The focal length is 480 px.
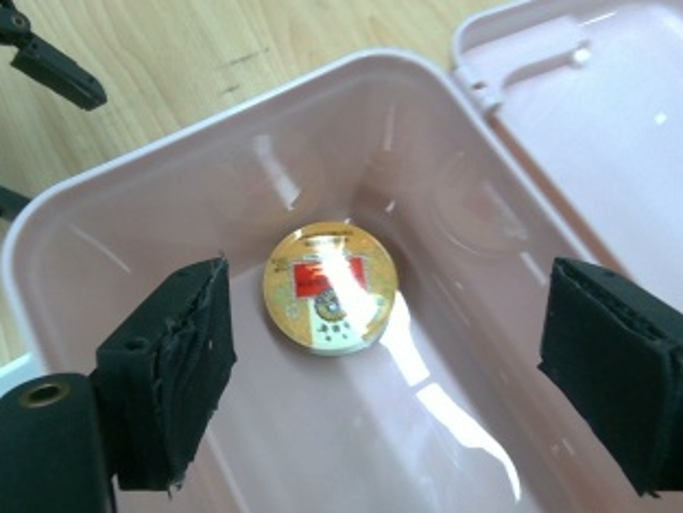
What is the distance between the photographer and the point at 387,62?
0.561ft

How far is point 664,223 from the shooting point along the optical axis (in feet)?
0.625

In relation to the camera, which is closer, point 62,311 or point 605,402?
point 605,402

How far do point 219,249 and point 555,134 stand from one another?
160mm

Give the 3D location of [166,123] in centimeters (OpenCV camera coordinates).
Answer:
(-11.4, -8.7, 31.2)

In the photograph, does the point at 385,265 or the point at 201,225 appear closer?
the point at 201,225

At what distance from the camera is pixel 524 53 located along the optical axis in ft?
0.668

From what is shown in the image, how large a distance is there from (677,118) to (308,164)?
0.169 metres

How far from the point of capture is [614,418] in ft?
0.252

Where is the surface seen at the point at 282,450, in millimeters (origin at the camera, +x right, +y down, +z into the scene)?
(-30, 99, 241)

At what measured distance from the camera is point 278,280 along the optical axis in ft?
0.808

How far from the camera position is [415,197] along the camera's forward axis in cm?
21.8

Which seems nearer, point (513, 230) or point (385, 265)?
point (513, 230)

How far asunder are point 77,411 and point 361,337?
184mm

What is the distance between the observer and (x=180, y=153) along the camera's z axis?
16.2 centimetres

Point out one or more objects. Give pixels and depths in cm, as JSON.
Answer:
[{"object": "pink box", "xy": [51, 215], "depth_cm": 15.1}, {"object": "small round tin", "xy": [330, 287], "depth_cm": 24.4}]

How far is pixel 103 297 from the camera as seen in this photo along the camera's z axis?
182mm

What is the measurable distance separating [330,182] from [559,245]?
0.366ft
